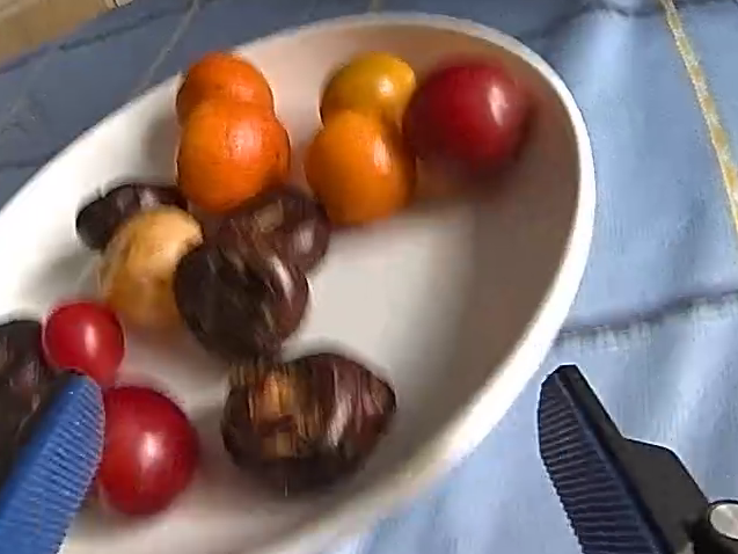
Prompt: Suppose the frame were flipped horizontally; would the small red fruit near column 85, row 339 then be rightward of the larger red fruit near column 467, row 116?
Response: yes

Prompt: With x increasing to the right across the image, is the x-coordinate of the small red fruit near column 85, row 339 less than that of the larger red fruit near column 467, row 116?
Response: yes

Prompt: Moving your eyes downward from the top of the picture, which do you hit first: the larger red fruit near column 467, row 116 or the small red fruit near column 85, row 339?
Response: the larger red fruit

